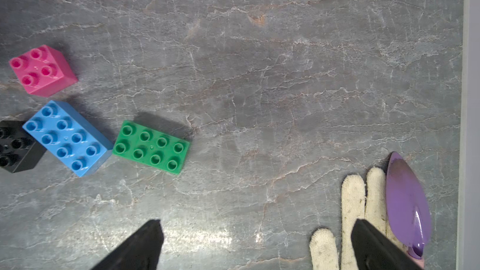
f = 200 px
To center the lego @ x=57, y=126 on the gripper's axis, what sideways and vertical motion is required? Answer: 17.6 centimeters to the left, 0.4 centimeters up
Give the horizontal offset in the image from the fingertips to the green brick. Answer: 10.9 centimeters to the left
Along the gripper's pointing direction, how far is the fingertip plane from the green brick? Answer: roughly 9.6 centimeters
